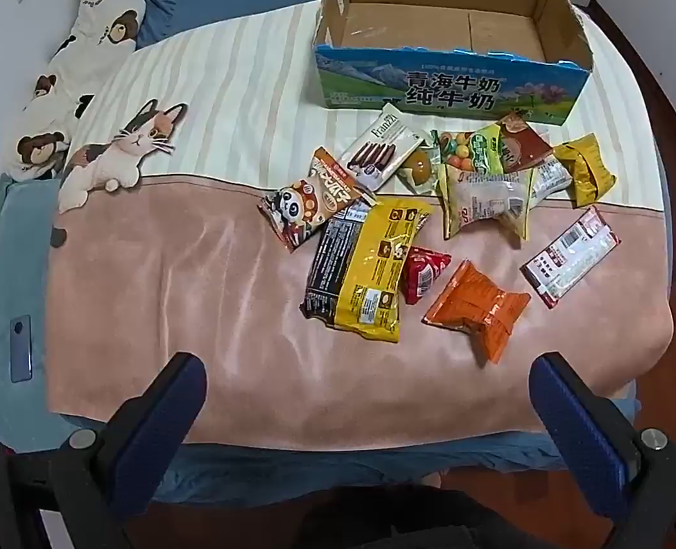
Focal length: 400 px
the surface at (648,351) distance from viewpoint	39.0 centimetres
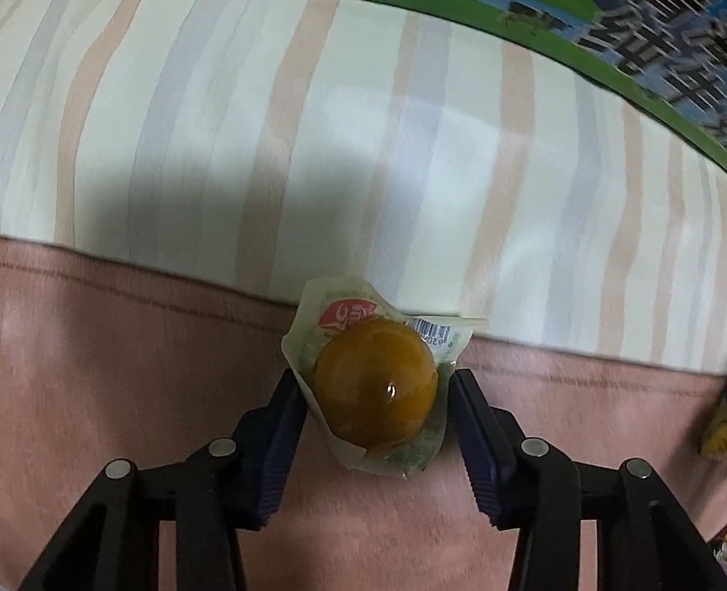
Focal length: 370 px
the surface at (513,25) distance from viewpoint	10.0 centimetres
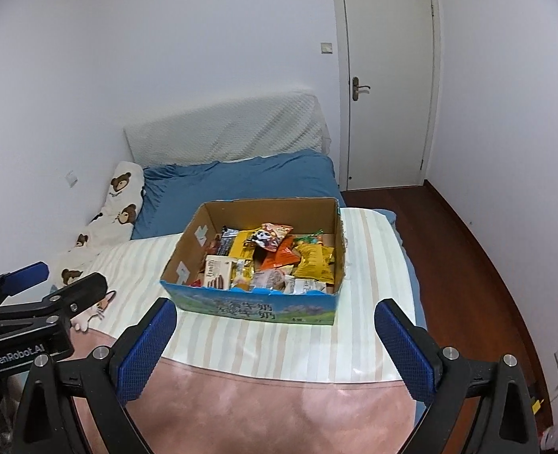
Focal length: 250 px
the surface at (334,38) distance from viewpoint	133.2 centimetres
